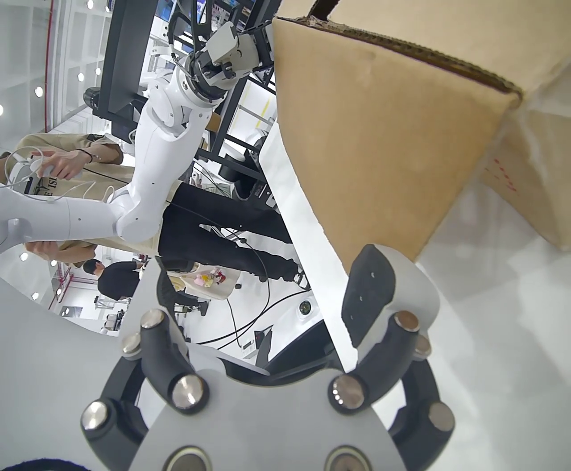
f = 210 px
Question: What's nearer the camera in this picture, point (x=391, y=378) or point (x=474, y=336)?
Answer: Point (x=391, y=378) is in front.

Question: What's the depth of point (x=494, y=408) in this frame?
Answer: Looks like 0.133 m.

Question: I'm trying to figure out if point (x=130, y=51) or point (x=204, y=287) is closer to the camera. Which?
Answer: Looks like point (x=130, y=51).

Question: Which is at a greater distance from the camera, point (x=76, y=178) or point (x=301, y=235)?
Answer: Point (x=76, y=178) is deeper.

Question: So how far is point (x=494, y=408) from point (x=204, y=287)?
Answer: Straight line: 1.435 m.

